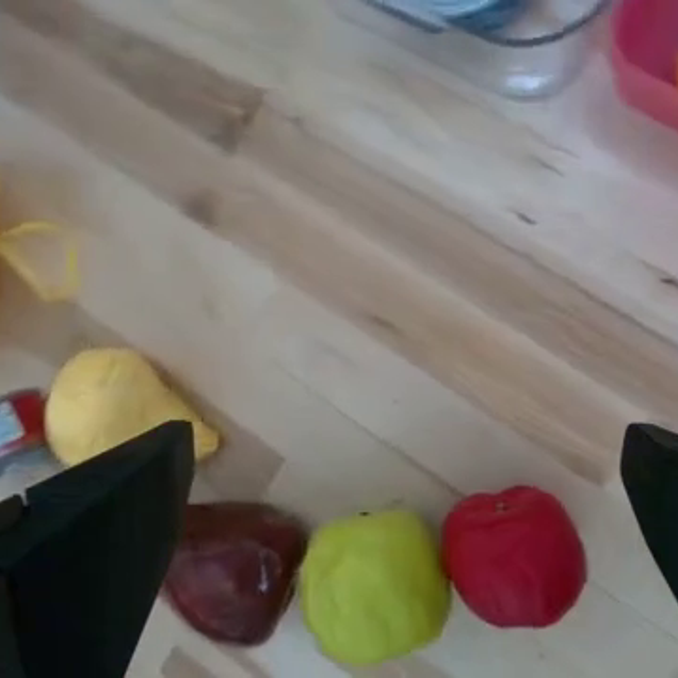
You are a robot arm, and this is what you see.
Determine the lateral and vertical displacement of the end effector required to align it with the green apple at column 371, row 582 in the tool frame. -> Left by 2 millimetres and down by 142 millimetres
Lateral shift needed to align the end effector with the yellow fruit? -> Left by 134 millimetres
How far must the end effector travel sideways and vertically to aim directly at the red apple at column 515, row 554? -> Right by 59 millimetres and down by 122 millimetres
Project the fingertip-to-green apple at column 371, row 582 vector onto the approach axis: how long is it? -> 123 millimetres
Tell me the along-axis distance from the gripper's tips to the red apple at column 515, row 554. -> 118 millimetres
